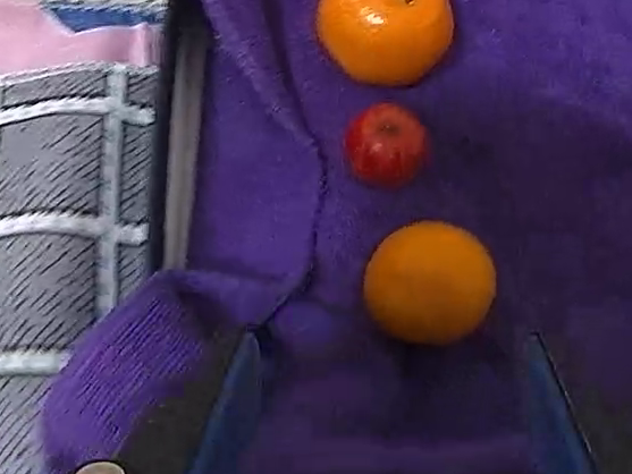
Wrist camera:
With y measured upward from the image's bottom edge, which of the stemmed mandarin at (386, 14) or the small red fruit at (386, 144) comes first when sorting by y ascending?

the small red fruit

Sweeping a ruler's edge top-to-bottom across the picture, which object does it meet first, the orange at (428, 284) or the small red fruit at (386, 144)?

the small red fruit

